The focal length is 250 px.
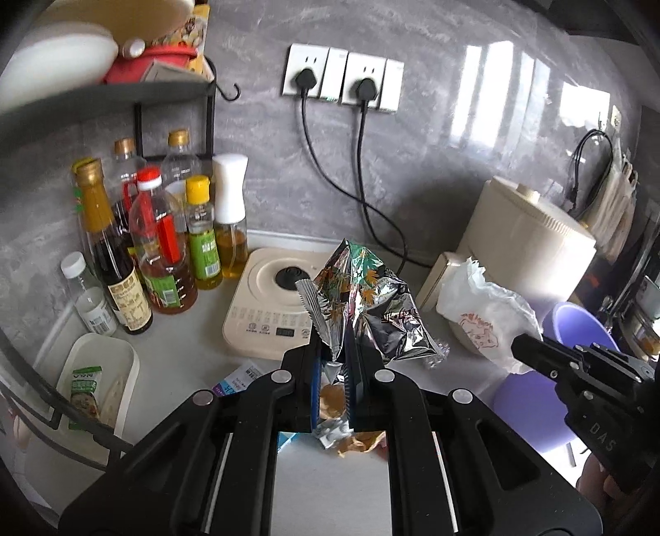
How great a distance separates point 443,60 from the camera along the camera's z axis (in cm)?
27.8

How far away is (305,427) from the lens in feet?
0.216

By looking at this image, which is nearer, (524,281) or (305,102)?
(524,281)

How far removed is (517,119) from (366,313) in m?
0.491

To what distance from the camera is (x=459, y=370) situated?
0.334 metres

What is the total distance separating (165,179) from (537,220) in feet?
1.717

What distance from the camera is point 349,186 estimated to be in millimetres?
419

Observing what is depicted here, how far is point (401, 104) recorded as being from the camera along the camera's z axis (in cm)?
33.2

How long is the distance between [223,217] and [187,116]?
0.638 feet

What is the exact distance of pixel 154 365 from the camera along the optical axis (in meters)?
0.263

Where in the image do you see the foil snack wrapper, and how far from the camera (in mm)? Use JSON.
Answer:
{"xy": [363, 296], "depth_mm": 132}

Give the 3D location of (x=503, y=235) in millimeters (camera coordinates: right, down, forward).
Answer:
(238, -40, 287)

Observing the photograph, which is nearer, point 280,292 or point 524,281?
point 524,281

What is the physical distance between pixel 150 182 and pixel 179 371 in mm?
242

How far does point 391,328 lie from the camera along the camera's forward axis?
127 mm

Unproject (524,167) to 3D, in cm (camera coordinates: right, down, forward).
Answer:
(39.9, -20.0, 37.5)

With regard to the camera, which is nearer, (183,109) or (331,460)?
(331,460)

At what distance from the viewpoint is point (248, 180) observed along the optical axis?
40.7 cm
